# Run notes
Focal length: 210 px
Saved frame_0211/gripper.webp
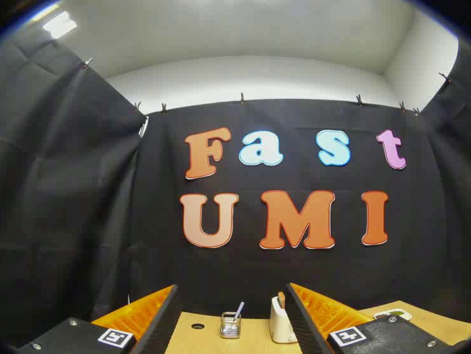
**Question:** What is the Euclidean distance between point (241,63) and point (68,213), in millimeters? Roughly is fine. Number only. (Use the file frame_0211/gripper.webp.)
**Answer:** 2235

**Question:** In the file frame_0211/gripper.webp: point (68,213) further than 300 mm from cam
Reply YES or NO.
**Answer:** YES.

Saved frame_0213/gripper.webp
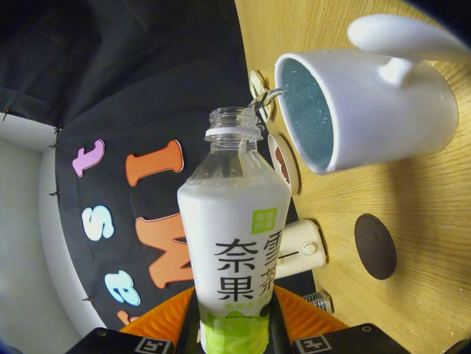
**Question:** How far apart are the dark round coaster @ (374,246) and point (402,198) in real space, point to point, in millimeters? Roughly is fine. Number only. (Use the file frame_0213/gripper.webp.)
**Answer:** 87

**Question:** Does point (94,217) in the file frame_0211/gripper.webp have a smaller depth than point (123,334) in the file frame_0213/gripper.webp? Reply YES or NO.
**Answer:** NO.

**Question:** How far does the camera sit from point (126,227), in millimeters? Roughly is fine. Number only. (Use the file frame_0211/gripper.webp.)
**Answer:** 892

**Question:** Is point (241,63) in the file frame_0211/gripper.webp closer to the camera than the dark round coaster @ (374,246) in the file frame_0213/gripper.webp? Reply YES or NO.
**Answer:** NO.

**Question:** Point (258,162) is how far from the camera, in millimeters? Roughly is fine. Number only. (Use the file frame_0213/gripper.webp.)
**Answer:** 98

